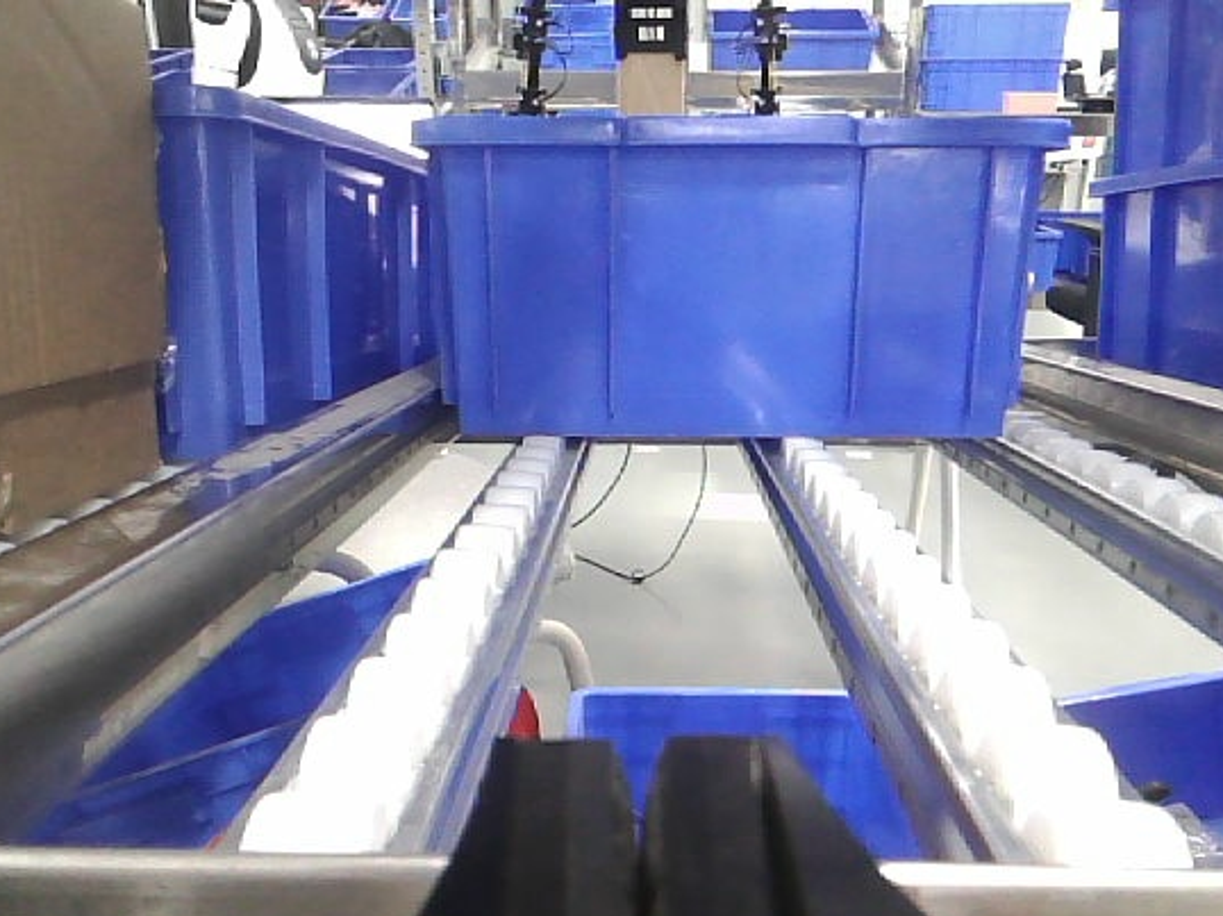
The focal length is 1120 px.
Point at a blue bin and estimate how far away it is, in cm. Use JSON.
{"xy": [651, 273], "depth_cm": 62.3}
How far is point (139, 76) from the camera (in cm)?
47.8
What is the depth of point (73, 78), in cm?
42.2
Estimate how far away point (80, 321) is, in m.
0.438
